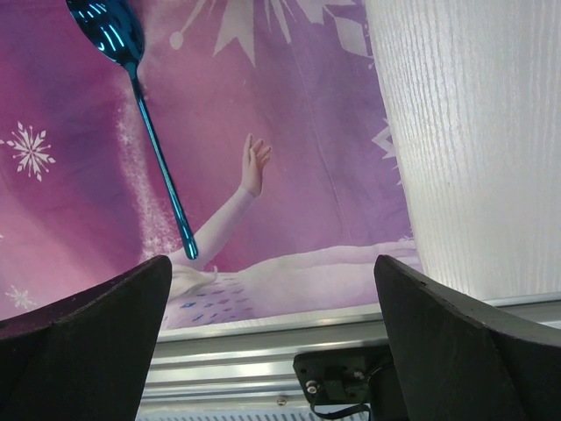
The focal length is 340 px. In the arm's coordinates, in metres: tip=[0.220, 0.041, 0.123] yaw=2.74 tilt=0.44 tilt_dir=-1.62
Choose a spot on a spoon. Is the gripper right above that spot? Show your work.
Spoon: pixel (110, 24)
Going straight down, the gripper lands at: (298, 175)
Offset right in the picture: about -0.113 m
Offset up in the picture: about 0.095 m
Picture right, in the arm's axes = (cos(yaw), sin(yaw)) = (cos(2.74), sin(2.74)) = (-0.920, 0.391)
Picture up, in the arm's axes = (-sin(yaw), cos(yaw)) = (-0.391, -0.920)
Move = offset right * picture right + offset up * picture up = -0.113 * (-0.920, 0.391) + 0.095 * (-0.391, -0.920) = (0.067, -0.132) m
Goal = tip + move = (0.220, 0.041) + (0.067, -0.132) = (0.287, -0.091) m
Distance to move = sqrt(0.067^2 + (-0.132)^2) = 0.148 m
Lined up (within 0.02 m)? 0.148 >= 0.02, so no
